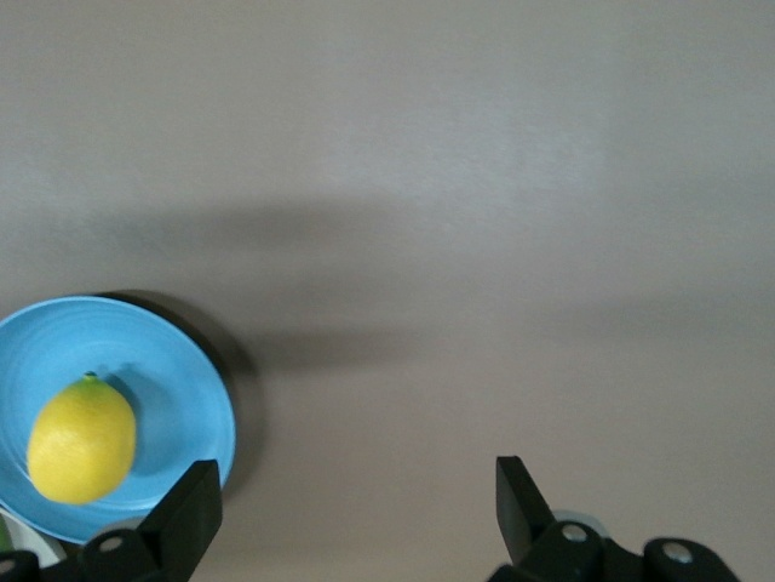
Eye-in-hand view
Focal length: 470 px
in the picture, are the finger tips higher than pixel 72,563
Yes.
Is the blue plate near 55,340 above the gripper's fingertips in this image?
Yes.
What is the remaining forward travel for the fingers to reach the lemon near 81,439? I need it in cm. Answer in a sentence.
Counting only the direction the gripper points, the lemon near 81,439 is ahead of the jaw tips by 14.0 centimetres.
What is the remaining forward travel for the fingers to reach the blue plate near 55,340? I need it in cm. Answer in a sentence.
Counting only the direction the gripper points, the blue plate near 55,340 is ahead of the jaw tips by 18.6 centimetres.
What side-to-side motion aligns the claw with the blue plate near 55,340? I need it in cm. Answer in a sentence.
The side-to-side move that centers the gripper on the blue plate near 55,340 is 23.7 centimetres left.
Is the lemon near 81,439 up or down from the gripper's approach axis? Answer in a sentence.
In the end effector's frame, the vertical direction toward the lemon near 81,439 is down.
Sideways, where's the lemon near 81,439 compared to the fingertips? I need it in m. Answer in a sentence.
In the left-right direction, the lemon near 81,439 is displaced from the claw by 0.193 metres left.
